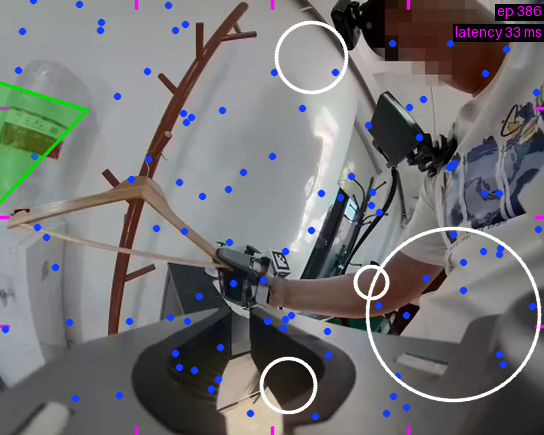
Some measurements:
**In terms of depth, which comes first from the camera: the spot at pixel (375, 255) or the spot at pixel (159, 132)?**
The spot at pixel (159, 132).

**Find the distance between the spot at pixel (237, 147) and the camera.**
Depth: 766mm.

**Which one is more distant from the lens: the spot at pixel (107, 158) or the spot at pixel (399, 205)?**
The spot at pixel (399, 205) sits farther back.

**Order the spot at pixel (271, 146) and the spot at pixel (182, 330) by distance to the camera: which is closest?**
The spot at pixel (182, 330), it seems.

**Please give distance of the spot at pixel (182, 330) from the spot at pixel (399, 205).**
I get 4776mm.

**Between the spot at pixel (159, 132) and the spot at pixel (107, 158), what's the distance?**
About 361mm, straight-line.

